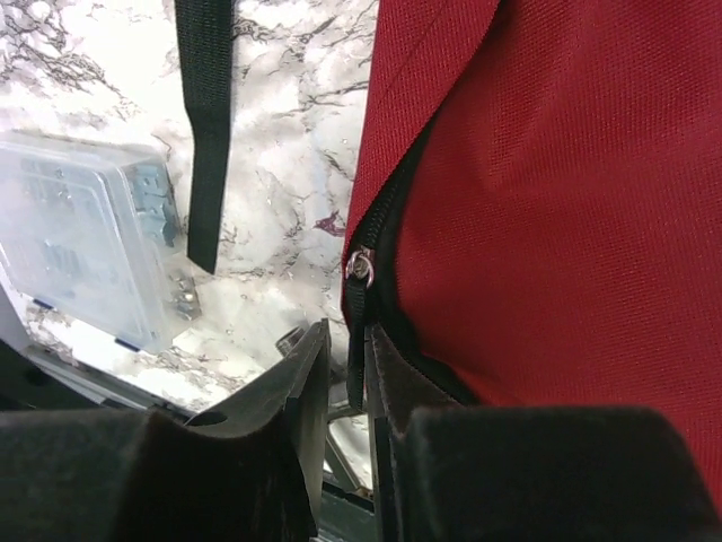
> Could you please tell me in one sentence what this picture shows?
A dark two-fingered gripper is at the black pull of a zip on a red fabric item, which lies on a marble-patterned surface near a clear plastic case and a black strap.
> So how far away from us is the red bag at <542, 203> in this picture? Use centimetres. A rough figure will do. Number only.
14
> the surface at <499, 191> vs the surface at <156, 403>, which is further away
surface at <156, 403>
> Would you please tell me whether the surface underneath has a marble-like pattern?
Yes, it does.
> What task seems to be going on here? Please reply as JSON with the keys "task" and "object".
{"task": "gripping the pull to open or close the zip", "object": "red fabric item with a zip"}
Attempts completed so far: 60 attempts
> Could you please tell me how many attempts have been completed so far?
60 attempts
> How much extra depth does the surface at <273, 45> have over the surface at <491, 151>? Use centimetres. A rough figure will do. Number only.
7
